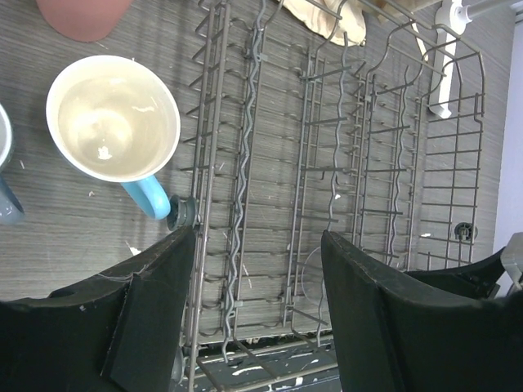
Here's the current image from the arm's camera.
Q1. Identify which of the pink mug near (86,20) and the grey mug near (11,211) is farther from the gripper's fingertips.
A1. the pink mug

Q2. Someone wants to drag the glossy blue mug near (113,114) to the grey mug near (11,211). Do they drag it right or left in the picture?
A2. left

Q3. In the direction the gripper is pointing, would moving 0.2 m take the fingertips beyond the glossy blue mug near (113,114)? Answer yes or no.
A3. yes

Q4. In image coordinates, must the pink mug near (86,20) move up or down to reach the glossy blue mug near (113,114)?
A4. down

